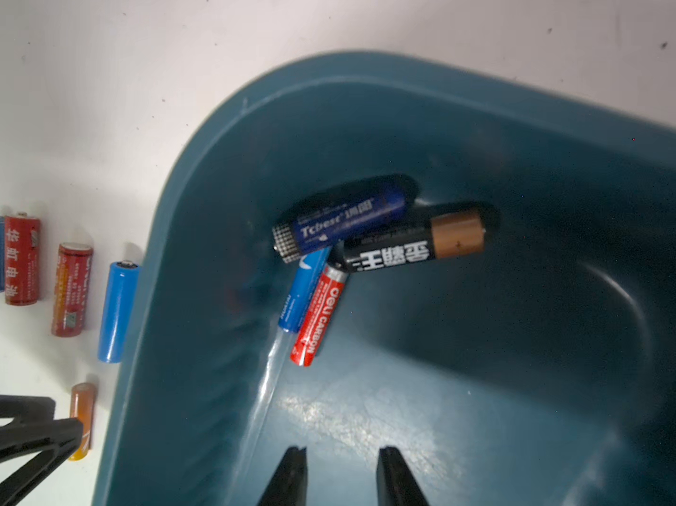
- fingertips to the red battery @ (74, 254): 6.4 inches
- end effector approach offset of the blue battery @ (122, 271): 3.2 inches
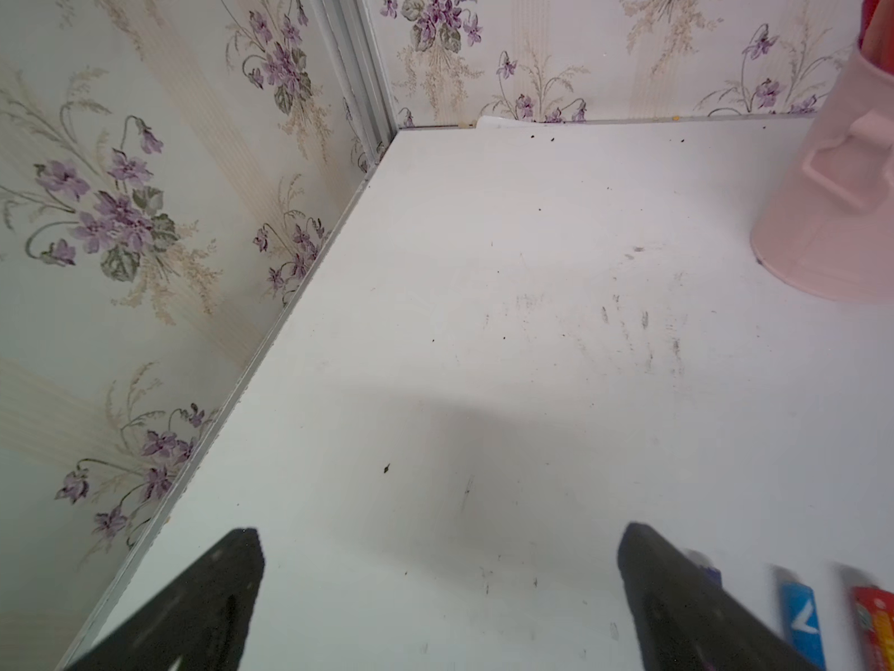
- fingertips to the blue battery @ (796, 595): 6.7 inches
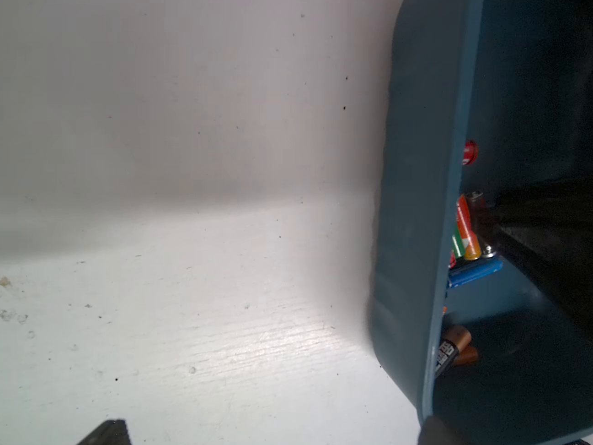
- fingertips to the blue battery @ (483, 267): 6.7 inches
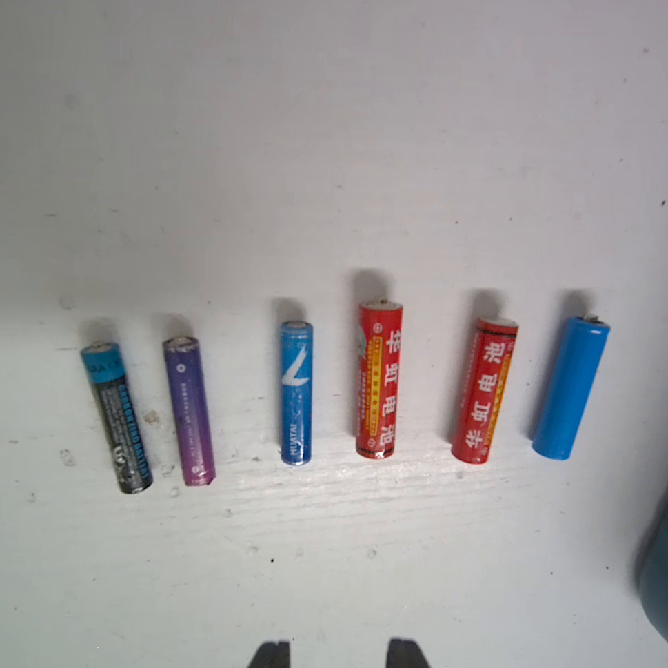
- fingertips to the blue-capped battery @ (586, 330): 4.9 inches
